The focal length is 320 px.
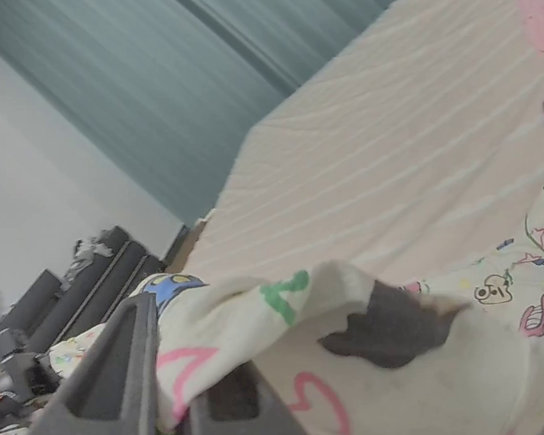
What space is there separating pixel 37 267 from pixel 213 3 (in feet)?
7.51

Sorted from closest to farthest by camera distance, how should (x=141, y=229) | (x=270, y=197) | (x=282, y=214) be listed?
(x=282, y=214) < (x=270, y=197) < (x=141, y=229)

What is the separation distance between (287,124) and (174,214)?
1.78 metres

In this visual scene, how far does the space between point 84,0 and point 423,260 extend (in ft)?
7.29

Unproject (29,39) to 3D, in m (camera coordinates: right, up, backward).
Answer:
(-1.836, 1.340, -1.761)

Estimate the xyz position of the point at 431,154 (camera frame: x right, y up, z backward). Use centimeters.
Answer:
(28.8, 9.7, -57.7)

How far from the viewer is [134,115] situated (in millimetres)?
2112

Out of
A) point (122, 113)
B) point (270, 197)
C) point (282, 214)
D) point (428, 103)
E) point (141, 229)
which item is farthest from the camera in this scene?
point (141, 229)

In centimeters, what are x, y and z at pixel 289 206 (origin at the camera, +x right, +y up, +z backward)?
(4.5, 2.7, -87.7)

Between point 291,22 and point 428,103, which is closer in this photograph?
point 428,103

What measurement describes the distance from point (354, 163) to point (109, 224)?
225.3cm

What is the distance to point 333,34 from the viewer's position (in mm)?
1525

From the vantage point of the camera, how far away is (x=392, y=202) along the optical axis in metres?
0.59

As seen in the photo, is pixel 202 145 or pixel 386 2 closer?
pixel 386 2

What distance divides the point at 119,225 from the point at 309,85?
6.077 ft

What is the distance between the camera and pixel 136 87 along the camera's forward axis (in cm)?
193.0

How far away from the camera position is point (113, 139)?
232.4cm

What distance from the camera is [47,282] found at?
186.5 cm

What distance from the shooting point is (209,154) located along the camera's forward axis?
7.311 feet

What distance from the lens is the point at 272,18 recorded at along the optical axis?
4.938ft

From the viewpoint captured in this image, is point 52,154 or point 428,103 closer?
point 428,103

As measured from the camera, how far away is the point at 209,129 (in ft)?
6.80

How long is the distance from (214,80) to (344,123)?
1.17 meters
